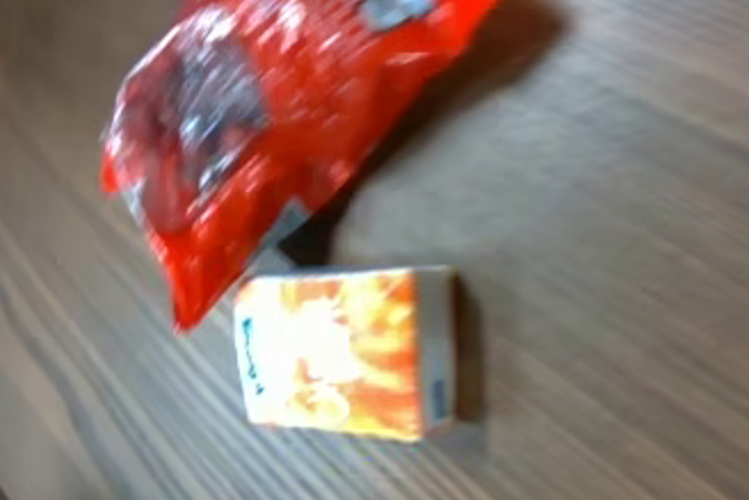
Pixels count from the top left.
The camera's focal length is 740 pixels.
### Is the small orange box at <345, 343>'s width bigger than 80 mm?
No.

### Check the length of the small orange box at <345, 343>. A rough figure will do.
Taking its longest dimension, the small orange box at <345, 343> measures about 3 in.

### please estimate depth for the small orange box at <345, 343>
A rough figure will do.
Along the camera's viewing axis, the small orange box at <345, 343> is 9 in out.

